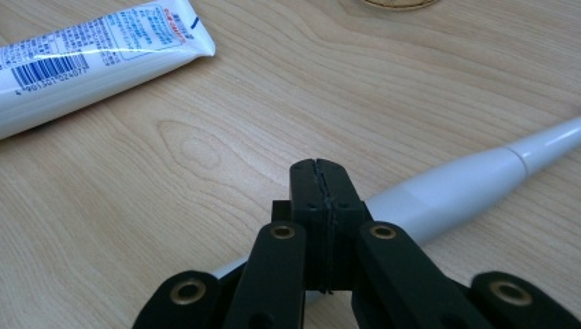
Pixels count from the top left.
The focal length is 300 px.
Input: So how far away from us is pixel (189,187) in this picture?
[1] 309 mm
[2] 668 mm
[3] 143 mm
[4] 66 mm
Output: 3
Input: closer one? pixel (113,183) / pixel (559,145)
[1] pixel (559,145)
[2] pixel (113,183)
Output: 1
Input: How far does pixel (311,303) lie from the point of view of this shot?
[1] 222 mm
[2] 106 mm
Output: 2
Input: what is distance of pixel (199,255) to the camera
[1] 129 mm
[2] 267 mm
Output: 1
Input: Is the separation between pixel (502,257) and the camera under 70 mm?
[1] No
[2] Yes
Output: 1
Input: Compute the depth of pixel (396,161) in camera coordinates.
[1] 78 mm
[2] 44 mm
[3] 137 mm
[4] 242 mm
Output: 3
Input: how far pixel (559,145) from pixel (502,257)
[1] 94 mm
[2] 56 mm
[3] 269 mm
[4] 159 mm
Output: 2
